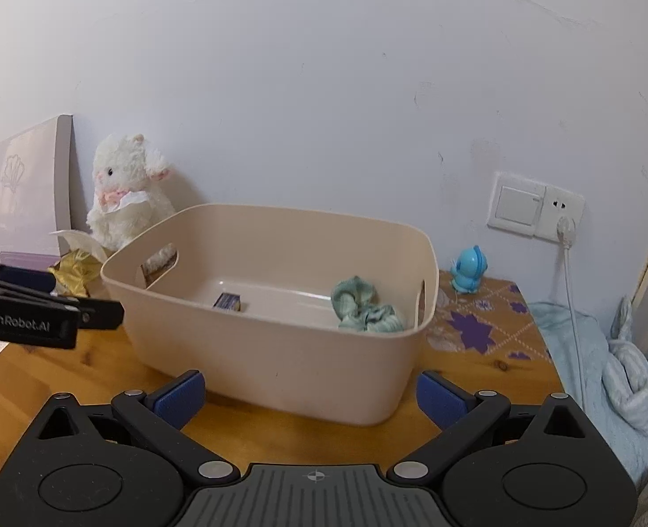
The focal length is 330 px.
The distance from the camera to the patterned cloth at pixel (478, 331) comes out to 39 centimetres.
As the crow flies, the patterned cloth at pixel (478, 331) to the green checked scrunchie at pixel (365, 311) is 16 centimetres.
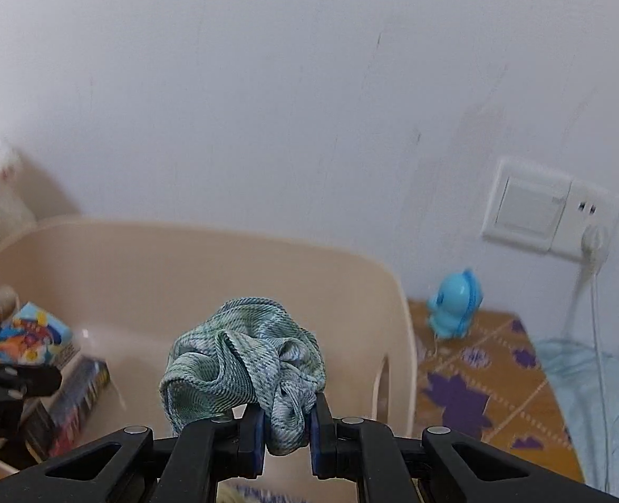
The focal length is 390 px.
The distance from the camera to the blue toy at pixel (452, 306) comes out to 36 centimetres.
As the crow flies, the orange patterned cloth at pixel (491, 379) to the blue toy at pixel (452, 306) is 8 centimetres.
